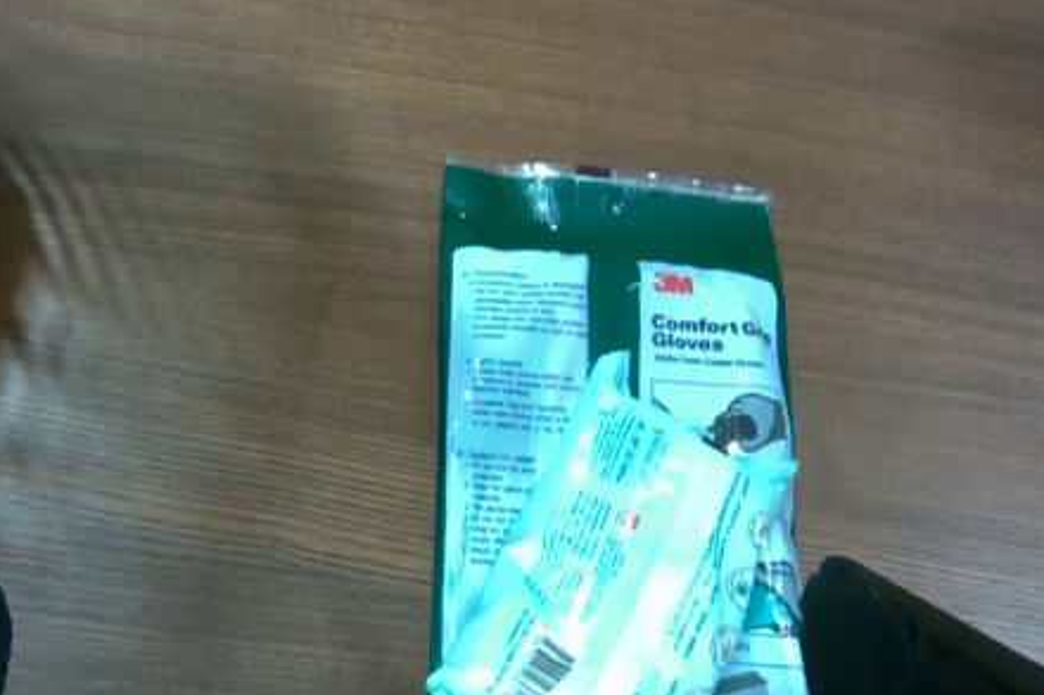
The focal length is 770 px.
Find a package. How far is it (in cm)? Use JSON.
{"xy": [594, 641], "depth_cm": 22.4}
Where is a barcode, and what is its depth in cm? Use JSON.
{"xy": [546, 665], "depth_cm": 22.4}
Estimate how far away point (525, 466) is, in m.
0.260
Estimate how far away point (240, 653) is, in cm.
24.8
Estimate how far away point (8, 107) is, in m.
0.303
